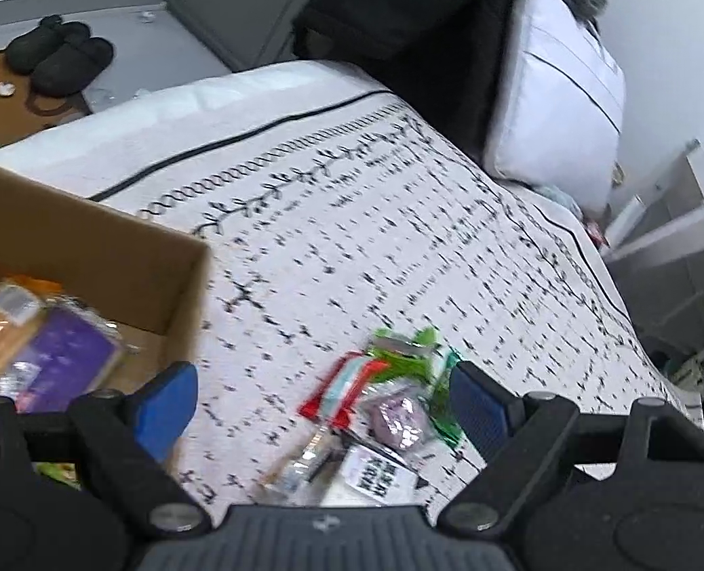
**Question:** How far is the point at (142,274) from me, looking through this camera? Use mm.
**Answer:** Roughly 241 millimeters

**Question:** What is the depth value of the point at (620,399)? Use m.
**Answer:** Roughly 0.473 meters

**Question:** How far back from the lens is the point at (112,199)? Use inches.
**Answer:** Roughly 12.7 inches

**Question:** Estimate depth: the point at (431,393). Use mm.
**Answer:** Roughly 355 millimeters

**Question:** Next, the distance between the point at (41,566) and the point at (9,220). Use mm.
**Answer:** Roughly 222 millimeters

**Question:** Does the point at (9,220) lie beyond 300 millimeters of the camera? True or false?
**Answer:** False

